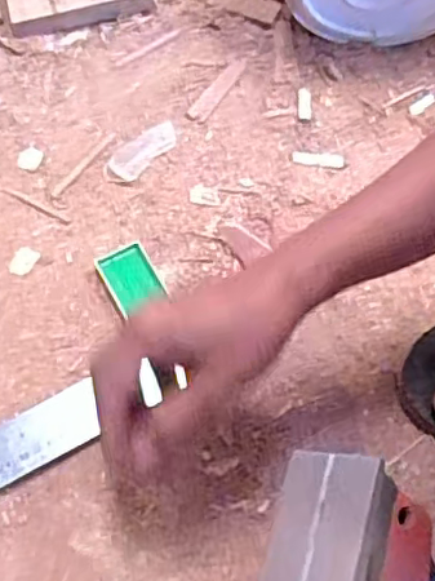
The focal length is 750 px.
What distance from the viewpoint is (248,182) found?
25.70 inches

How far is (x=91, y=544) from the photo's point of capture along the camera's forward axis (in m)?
0.515

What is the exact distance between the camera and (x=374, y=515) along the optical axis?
1.249 feet

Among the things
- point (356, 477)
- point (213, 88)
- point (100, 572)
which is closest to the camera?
point (356, 477)

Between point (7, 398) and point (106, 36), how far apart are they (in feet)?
1.242

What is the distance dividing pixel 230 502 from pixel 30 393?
0.165m

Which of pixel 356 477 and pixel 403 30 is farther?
pixel 403 30

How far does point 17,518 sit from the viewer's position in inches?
20.61

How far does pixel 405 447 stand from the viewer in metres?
0.542

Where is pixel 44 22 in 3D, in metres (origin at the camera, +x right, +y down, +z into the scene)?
(-0.174, -0.269, 0.727)

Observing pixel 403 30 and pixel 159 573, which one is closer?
pixel 159 573

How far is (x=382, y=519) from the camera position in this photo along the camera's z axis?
38.1 centimetres

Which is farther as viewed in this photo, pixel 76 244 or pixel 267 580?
pixel 76 244

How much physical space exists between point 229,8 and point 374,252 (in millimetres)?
450

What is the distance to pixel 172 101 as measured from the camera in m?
0.698

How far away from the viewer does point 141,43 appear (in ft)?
2.408

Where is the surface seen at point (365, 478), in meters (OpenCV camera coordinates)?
(0.075, 0.093, 0.394)

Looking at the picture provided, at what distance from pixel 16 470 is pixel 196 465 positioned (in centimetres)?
12.3

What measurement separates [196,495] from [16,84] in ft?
1.392

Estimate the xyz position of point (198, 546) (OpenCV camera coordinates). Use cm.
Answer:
(-1.3, 16.6, 51.5)

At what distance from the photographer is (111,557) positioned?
512 mm

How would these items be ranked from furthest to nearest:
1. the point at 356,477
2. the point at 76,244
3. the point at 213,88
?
the point at 213,88
the point at 76,244
the point at 356,477

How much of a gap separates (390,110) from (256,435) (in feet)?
1.119
